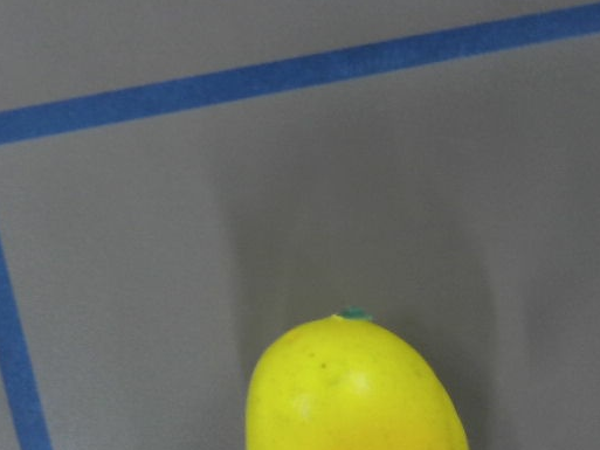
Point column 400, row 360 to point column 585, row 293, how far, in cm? 8.7 cm.
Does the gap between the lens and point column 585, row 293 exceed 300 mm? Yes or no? No.
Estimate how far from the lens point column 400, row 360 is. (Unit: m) 0.146 m.
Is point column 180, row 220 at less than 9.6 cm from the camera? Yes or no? No.
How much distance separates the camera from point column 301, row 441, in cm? 13.6 cm.
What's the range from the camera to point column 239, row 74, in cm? 17.2 cm.
